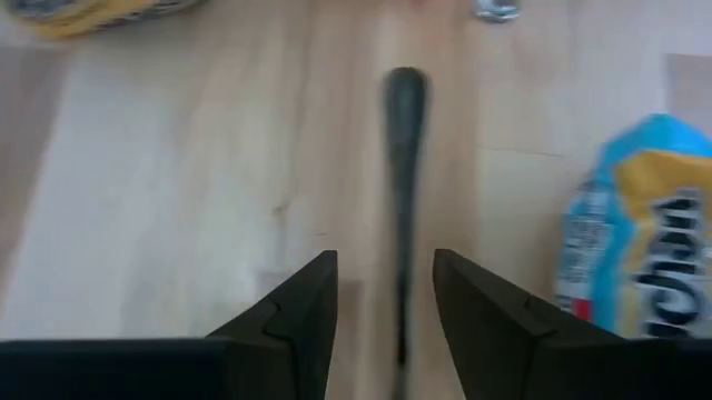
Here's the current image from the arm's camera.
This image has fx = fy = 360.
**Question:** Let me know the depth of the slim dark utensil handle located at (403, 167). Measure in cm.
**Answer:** The camera is 15.0cm from the slim dark utensil handle located at (403, 167).

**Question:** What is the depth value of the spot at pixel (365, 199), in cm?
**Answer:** The depth is 14.6cm.

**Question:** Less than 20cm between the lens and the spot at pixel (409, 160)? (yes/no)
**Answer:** Yes.

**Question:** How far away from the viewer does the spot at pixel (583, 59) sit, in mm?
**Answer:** Close to 164mm.

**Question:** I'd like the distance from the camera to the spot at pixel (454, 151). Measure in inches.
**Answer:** Approximately 6.0in.

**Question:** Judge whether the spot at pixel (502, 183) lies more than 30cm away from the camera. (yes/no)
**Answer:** No.

